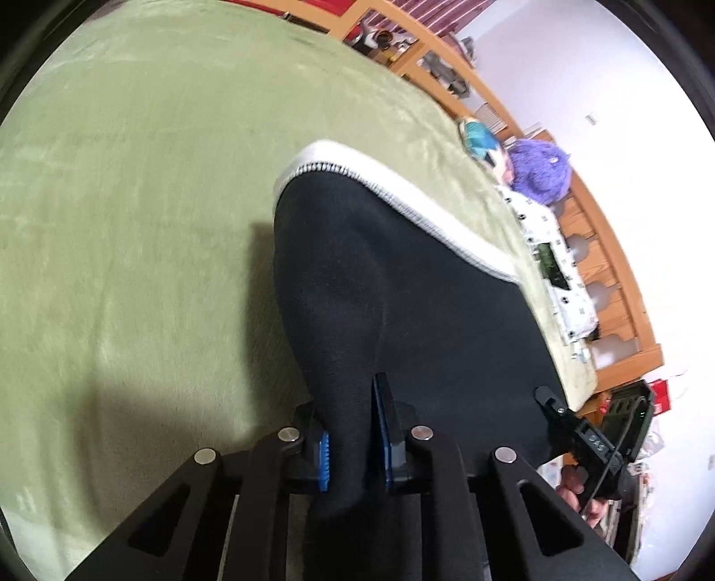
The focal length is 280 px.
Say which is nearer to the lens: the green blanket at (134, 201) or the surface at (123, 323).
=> The surface at (123, 323)
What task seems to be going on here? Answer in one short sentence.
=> A piece of dark clothing is being handled on a bed, perhaps to fold it or lay it out.
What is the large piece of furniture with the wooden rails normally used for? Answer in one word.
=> Sleeping
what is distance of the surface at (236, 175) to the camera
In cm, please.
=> 20.2 centimetres
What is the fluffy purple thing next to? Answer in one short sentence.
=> It is next to the wooden rails at the edge of the bed.
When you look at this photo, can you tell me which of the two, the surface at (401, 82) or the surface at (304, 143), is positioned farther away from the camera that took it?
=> The surface at (401, 82)
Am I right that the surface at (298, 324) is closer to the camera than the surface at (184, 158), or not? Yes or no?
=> Yes
